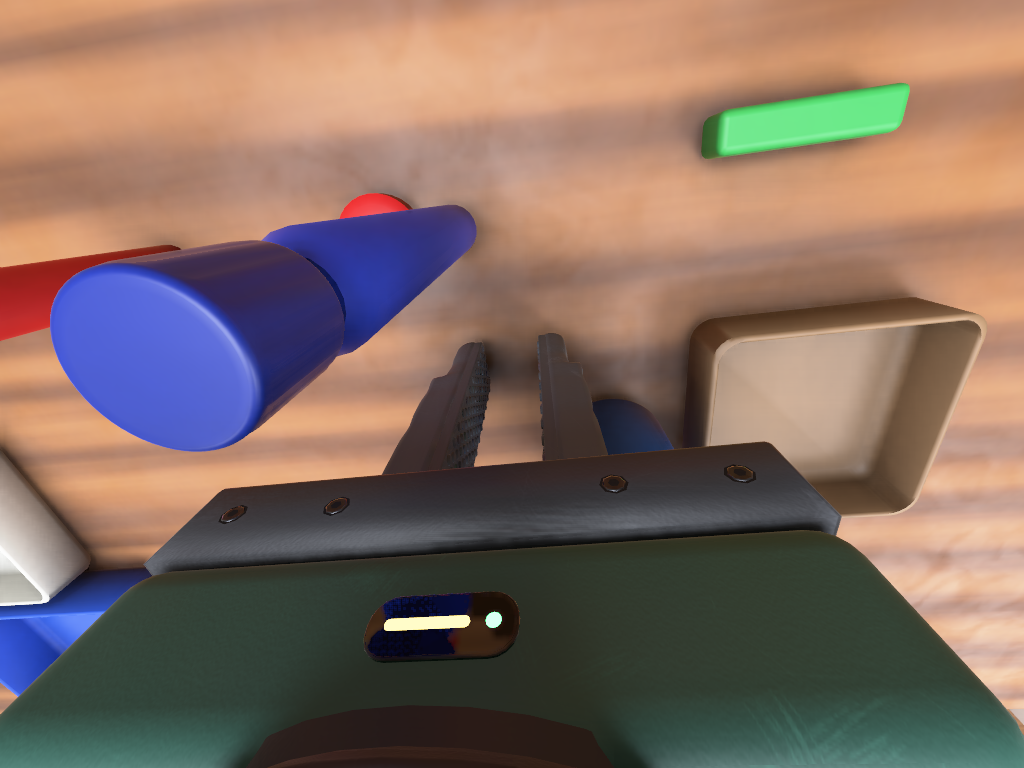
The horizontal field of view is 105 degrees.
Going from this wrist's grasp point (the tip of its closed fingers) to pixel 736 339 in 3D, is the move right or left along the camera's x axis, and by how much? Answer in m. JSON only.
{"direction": "right", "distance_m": 0.087}

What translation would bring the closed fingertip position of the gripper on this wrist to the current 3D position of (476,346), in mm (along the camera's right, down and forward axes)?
(-17, -6, -9)

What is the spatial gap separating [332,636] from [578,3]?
7.40 inches

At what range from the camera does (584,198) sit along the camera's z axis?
0.525ft

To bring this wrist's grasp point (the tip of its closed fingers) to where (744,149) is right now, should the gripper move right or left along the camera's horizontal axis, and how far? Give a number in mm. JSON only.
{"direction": "right", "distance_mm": 80}

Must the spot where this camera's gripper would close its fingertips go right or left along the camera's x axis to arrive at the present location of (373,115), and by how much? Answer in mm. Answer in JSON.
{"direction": "left", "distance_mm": 54}

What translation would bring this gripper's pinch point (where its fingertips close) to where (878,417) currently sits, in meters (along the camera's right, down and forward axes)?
(0.180, 0.027, 0.008)

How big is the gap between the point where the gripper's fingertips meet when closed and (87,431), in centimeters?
24.7

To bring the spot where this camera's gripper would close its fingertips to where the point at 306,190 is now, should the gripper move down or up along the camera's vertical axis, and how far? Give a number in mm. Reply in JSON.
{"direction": "up", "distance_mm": 70}

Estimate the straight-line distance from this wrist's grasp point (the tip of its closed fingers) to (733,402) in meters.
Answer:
0.11

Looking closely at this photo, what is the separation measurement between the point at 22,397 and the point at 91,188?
13.6 cm

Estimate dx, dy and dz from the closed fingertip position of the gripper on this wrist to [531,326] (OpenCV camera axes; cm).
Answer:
(0.8, -1.7, -0.1)

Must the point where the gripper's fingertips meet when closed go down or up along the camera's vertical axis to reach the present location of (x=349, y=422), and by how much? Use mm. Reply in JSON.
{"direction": "down", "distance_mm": 31}

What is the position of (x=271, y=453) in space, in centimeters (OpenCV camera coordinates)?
(-13.7, 4.0, 22.4)

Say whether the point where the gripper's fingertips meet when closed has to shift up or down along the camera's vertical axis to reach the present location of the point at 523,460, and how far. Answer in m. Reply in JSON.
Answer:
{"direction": "down", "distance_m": 0.053}

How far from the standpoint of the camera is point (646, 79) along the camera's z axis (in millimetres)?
142

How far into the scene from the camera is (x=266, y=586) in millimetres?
57

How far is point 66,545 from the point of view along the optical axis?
0.25 m

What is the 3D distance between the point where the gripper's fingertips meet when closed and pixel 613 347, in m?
0.05

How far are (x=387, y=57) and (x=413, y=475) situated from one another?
0.15 meters
